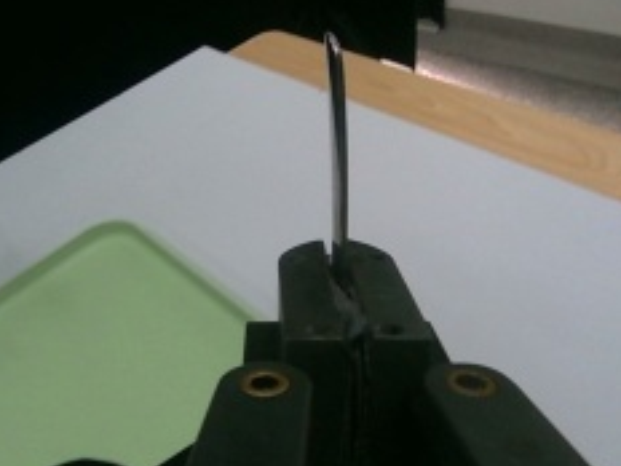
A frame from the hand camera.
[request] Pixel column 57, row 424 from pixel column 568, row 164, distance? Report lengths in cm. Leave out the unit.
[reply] 42.0
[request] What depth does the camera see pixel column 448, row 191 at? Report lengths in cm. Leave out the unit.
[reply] 44.5
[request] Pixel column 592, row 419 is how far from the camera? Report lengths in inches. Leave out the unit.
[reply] 12.0
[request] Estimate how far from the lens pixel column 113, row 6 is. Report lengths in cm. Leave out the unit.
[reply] 111.0
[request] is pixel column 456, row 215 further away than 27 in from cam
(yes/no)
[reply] no
